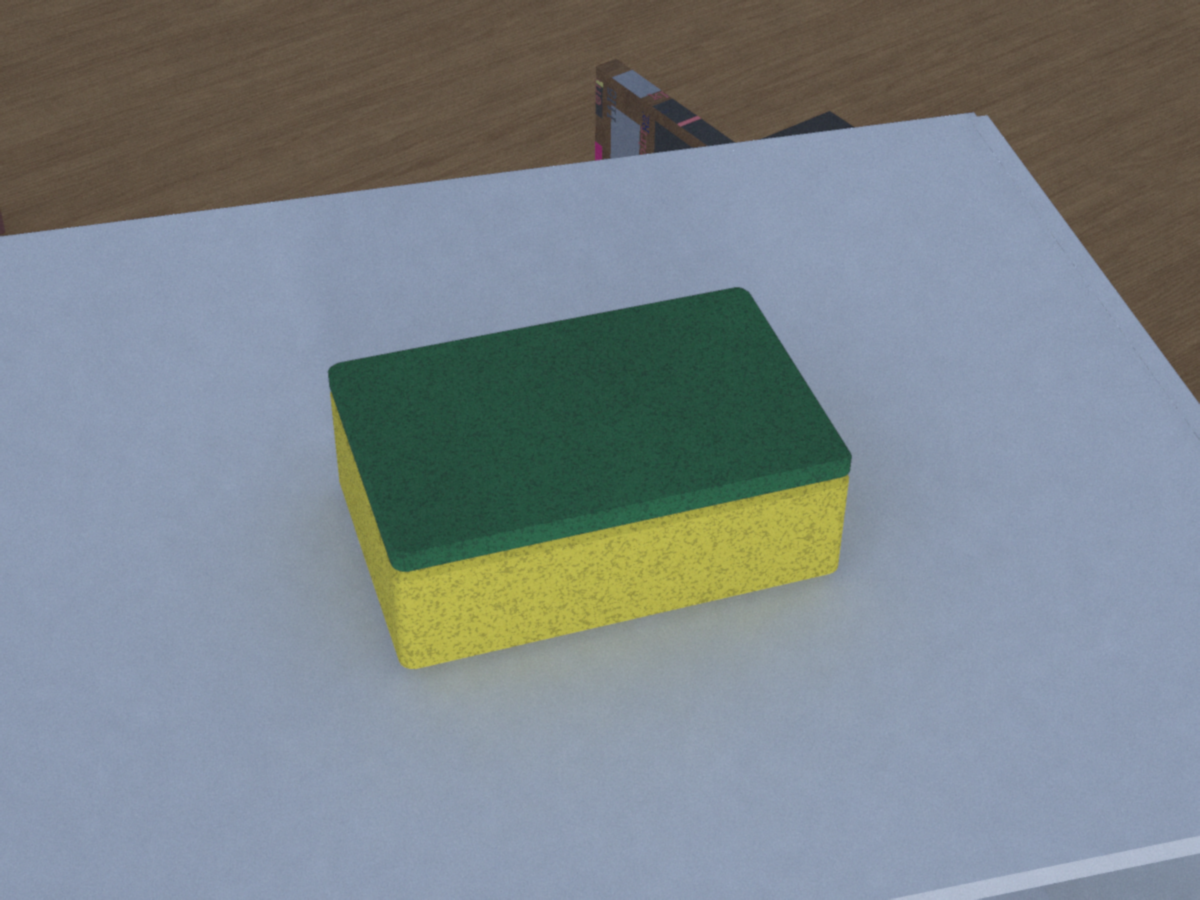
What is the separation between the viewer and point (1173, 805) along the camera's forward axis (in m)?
0.442

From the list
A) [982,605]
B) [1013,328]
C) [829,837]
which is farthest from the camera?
[1013,328]

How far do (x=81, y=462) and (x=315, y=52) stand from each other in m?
3.365

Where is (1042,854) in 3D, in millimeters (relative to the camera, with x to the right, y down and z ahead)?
(97, 89, 431)

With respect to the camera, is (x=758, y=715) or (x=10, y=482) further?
(x=10, y=482)

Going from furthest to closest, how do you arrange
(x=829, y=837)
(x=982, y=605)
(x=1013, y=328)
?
(x=1013, y=328)
(x=982, y=605)
(x=829, y=837)

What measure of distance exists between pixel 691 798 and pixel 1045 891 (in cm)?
29.9

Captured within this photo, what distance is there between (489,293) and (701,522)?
144mm

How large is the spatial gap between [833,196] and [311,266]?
0.544 ft

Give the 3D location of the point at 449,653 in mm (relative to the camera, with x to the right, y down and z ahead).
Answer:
(-36, 48, 468)

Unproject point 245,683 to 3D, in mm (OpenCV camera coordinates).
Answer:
(-84, 55, 466)

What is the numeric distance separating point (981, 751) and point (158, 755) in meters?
0.189

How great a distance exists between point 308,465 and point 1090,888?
0.310m

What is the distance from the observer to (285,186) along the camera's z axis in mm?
3431

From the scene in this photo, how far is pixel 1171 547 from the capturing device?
50.4cm

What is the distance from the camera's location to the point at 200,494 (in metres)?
0.516

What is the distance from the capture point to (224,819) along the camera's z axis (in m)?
0.436

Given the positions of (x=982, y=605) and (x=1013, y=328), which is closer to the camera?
(x=982, y=605)

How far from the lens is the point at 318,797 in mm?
441

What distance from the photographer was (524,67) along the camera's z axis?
3.741m

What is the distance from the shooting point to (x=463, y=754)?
0.451 meters

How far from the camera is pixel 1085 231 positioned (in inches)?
131.99
